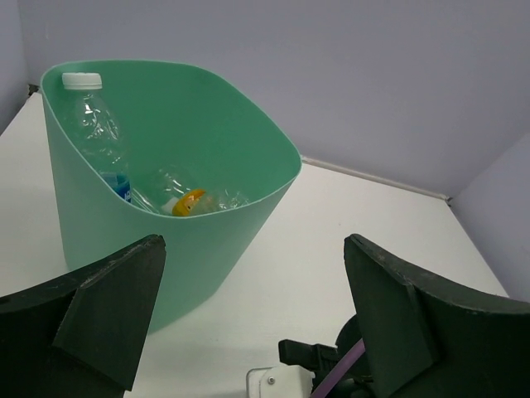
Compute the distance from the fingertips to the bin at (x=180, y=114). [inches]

The bin is 12.4 inches away.

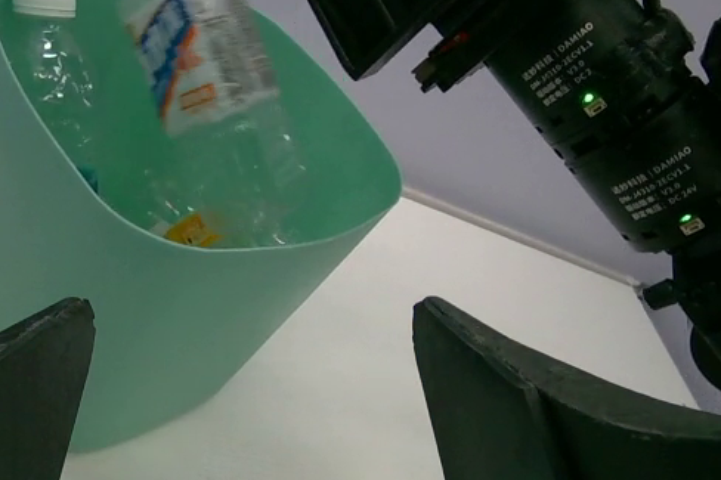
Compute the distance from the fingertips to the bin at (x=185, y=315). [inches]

The bin is 5.1 inches away.

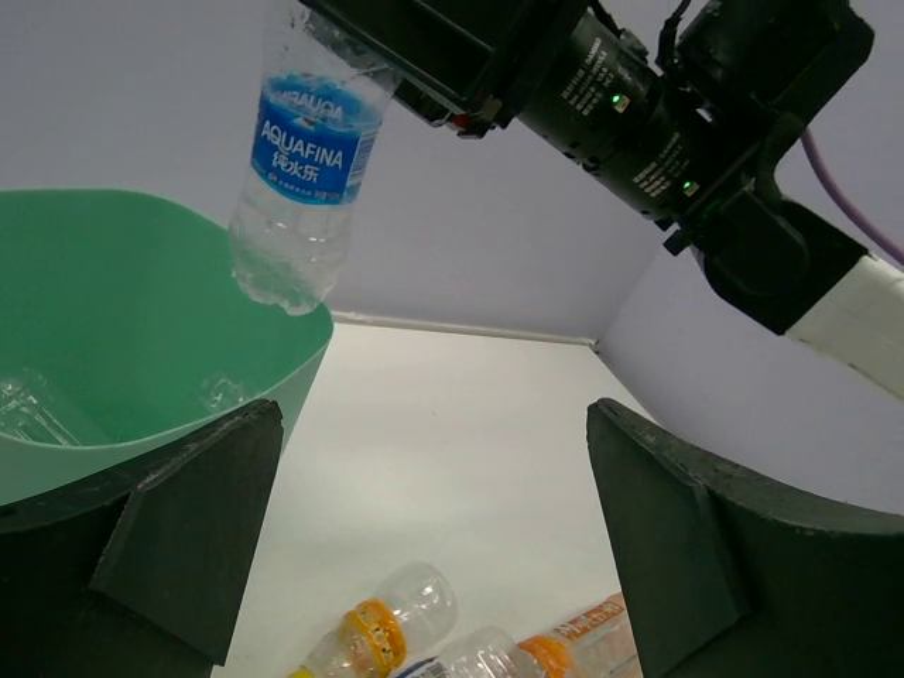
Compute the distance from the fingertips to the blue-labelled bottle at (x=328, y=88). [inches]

The blue-labelled bottle is 6.4 inches away.

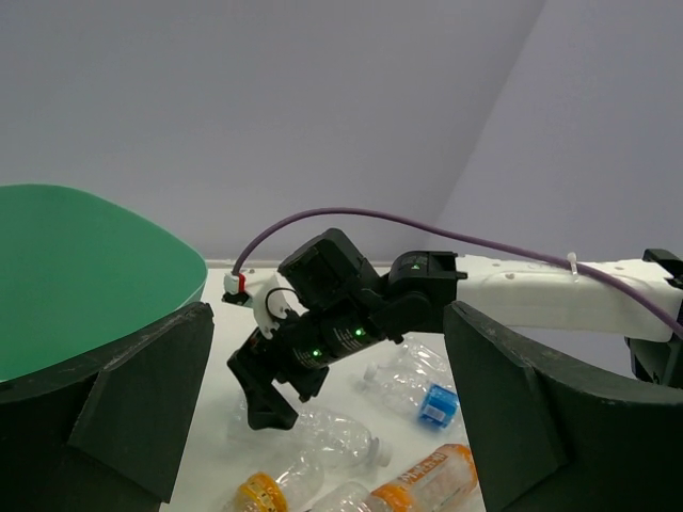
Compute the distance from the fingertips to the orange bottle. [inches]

The orange bottle is 17.3 inches away.

